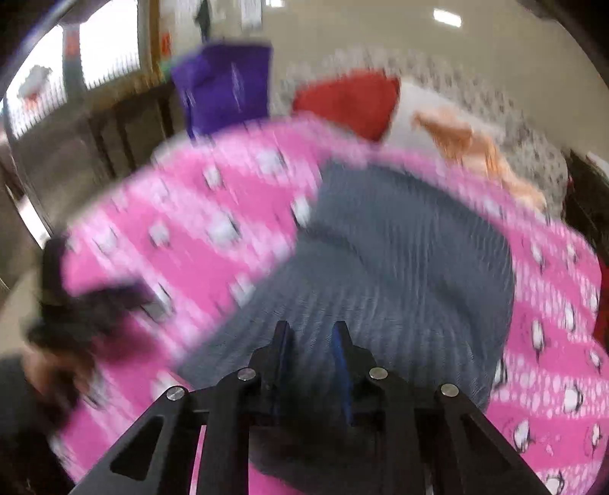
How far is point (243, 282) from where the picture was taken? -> About 26.0 centimetres.
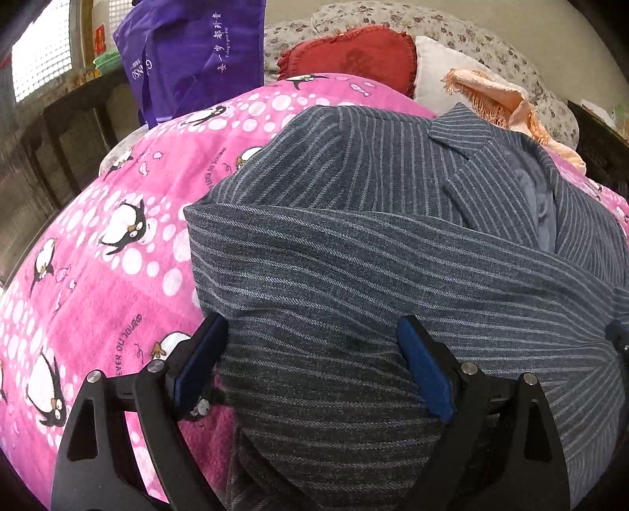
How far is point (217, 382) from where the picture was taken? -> About 9.1 centimetres.
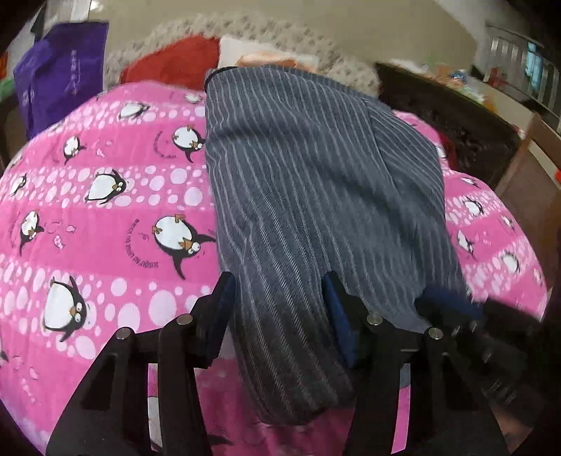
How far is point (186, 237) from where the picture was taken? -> About 15.6 centimetres.
